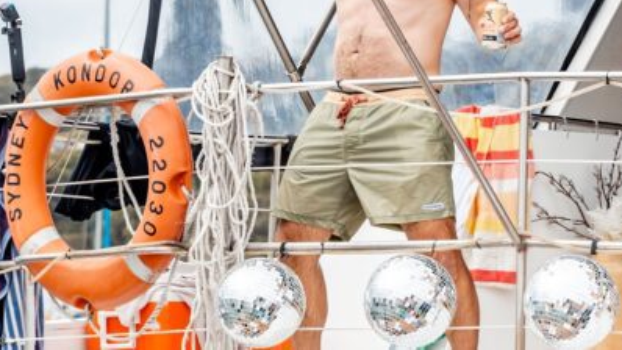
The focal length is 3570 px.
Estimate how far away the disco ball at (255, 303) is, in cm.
964.7
